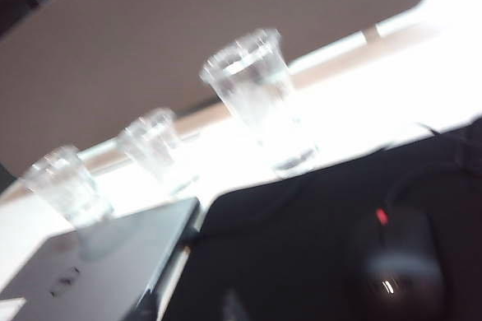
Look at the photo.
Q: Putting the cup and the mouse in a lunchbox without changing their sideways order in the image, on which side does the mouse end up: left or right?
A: right
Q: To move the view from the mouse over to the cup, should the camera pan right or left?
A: left
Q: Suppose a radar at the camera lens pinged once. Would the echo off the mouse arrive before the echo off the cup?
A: yes
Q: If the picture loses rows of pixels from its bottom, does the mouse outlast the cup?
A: no
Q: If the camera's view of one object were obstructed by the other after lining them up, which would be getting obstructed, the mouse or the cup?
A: the cup
